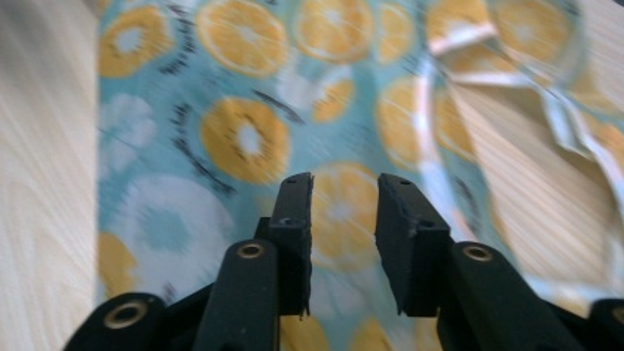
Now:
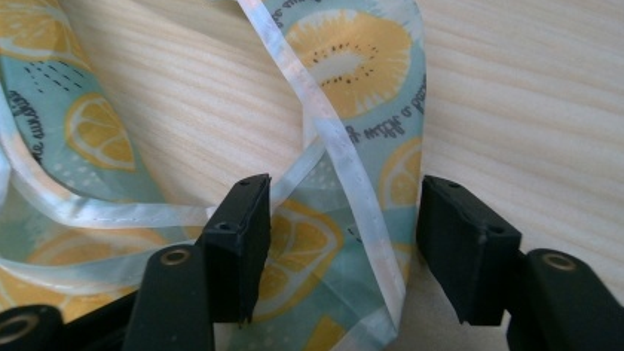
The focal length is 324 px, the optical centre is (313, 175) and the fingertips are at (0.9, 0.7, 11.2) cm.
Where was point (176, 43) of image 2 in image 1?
[505, 154]
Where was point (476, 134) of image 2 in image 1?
out of view
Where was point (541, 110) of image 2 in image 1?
out of view
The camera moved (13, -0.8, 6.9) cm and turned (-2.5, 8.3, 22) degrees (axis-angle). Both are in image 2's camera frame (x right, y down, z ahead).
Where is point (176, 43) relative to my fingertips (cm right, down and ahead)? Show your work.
In image 1: (505, 154)
Lens distortion: small
With the camera's turn undone = (505, 154) rotated by (2.5, -8.3, -22) degrees = (426, 84)
Disparity in x = 426 - 176 = 250 px
Pixels from centre = 426 - 313 = 113 px
Depth = (focal length × move right - pixels from centre × move ahead) / disparity = (324 × 13 - 113 × 6.9) / 250 = (4212 - 779.7) / 250 = 3432.3 / 250 = 13.7 cm
Right of the camera = (x - centre x) × depth / focal length = (176 - 313) × 13.7 / 324 = -5.8 cm
Down from the camera = (y - centre y) × depth / focal length = (43 - 175) × 13.7 / 324 = -5.6 cm
From the fingertips = (right, down, depth) - fingertips = (-5.8, -5.6, 13.7) - (0.9, 0.7, 11.2) = (-6.7, -6.3, 2.5) cm
Between the fingers? no
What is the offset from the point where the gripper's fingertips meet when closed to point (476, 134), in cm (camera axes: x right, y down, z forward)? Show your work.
In image 1: out of view, so can't triangulate
Depth ≈ 12.1 cm
Right of the camera = (x - centre x) × depth / focal length = (476 - 313) × 12.1 / 324 = 6.1 cm
Down from the camera = (y - centre y) × depth / focal length = (134 - 175) × 12.1 / 324 = -1.5 cm
From the fingertips = (right, down, depth) - fingertips = (6.1, -1.5, 12.1) - (0.9, 0.7, 11.2) = (5.2, -2.2, 0.9) cm
Between the fingers? no
